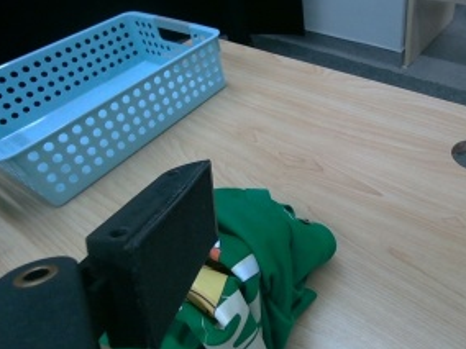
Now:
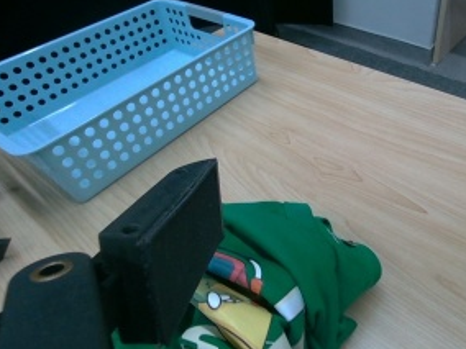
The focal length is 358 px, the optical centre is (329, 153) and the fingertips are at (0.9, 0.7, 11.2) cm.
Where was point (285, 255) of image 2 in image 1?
[242, 228]
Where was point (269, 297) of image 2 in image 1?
[226, 262]
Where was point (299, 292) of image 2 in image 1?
[254, 258]
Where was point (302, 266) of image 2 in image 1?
[257, 237]
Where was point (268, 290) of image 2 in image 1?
[225, 257]
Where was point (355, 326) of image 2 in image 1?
[315, 297]
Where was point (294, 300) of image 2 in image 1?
[249, 265]
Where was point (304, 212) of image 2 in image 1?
[263, 196]
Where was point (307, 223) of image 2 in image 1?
[265, 204]
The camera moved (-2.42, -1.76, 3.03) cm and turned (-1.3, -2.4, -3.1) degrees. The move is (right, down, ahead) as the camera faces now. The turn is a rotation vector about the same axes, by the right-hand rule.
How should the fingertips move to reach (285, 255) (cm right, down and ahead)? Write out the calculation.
Same point in image 1: (242, 228)
Lens distortion: small
Without the rotation = (242, 228) rotated by (1.3, 2.4, 3.1) degrees = (254, 215)
Parallax in y = 215 − 255 = -40 px
Pixels from centre = 215 − 153 = 62 px
Depth = (focal length × move down − pixels from centre × move ahead) / parallax = (358 × (-1.76) − 62 × 3.03) / (-40) = (-630.08 − 187.86) / (-40) = -817.94 / (-40) = 20.4 cm
Right of the camera = (x − centre x) × depth / focal length = (285 − 329) × 20.4 / 358 = -2.5 cm
Down from the camera = (y − centre y) × depth / focal length = (255 − 153) × 20.4 / 358 = 5.8 cm
From the fingertips = (right, down, depth) − fingertips = (-2.5, 5.8, 20.4) − (0.9, 0.7, 11.2) = (-3.4, 5.1, 9.2) cm
Between the fingers? no
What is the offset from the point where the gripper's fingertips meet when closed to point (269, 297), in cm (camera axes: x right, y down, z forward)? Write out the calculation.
Same point in image 1: (226, 262)
Lens distortion: small
Without the rotation = (226, 262) rotated by (1.3, 2.4, 3.1) degrees = (237, 247)
Parallax in y = 247 − 297 = -50 px
Pixels from centre = 247 − 153 = 94 px
Depth = (focal length × move down − pixels from centre × move ahead) / parallax = (358 × (-1.76) − 94 × 3.03) / (-50) = (-630.08 − 284.82) / (-50) = -914.9 / (-50) = 18.3 cm
Right of the camera = (x − centre x) × depth / focal length = (269 − 329) × 18.3 / 358 = -3.1 cm
Down from the camera = (y − centre y) × depth / focal length = (297 − 153) × 18.3 / 358 = 7.4 cm
From the fingertips = (right, down, depth) − fingertips = (-3.1, 7.4, 18.3) − (0.9, 0.7, 11.2) = (-4.0, 6.7, 7.1) cm
Between the fingers? no
